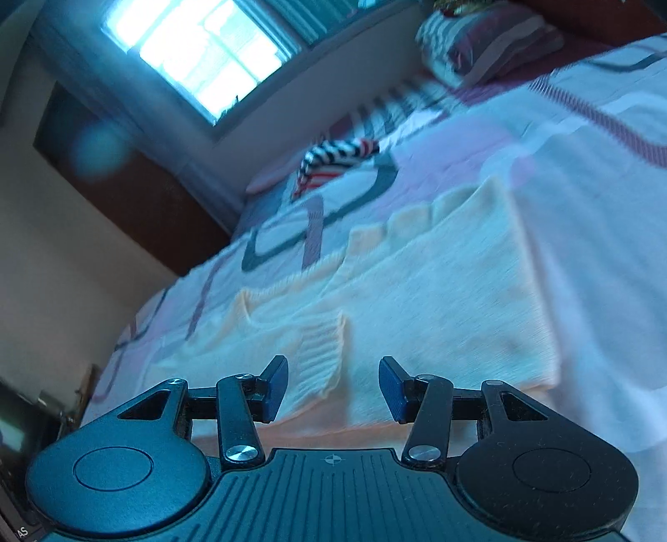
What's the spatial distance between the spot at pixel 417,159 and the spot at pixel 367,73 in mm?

1543 millimeters.

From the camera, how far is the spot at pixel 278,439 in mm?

196 millimeters.

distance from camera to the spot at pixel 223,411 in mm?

72 millimeters.

